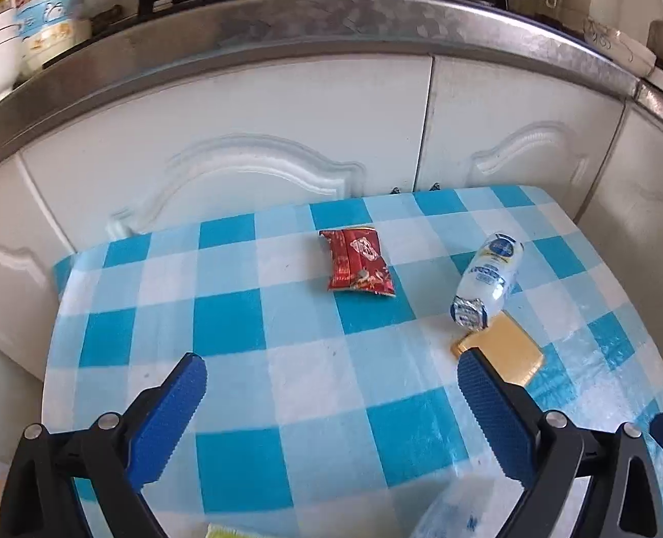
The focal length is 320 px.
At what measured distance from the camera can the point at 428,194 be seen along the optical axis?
1.106 feet

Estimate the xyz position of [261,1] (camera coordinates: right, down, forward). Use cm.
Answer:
(-4.7, -17.9, 14.8)

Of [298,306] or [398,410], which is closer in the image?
[398,410]

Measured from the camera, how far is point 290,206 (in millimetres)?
318

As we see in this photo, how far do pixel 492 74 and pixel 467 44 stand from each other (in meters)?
0.068

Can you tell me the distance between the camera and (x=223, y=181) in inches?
11.08

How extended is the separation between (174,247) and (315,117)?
0.598ft

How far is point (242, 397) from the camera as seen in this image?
0.192m

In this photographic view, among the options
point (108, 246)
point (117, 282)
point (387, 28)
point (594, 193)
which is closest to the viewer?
point (387, 28)

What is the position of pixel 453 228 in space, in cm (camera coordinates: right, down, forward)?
(12.4, -4.1, 30.2)

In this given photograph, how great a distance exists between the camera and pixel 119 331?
0.218 m

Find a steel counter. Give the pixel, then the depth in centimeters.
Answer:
[336,20], 17.2 centimeters

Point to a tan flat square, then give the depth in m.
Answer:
(502, 349), 0.205 m

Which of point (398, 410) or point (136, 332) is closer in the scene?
point (398, 410)

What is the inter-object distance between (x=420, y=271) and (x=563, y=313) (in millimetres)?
150

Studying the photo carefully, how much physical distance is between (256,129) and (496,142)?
0.276 m

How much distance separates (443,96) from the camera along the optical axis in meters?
0.264

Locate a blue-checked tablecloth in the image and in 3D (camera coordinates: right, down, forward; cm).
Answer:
[244, 464], at (-5.4, 12.2, 16.2)

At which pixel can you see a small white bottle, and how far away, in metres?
[487, 281], 0.207 metres

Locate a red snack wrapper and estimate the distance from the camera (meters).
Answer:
(358, 261), 0.249 meters

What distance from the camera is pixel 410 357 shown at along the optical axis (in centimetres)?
21.4

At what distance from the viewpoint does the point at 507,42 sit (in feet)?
0.650
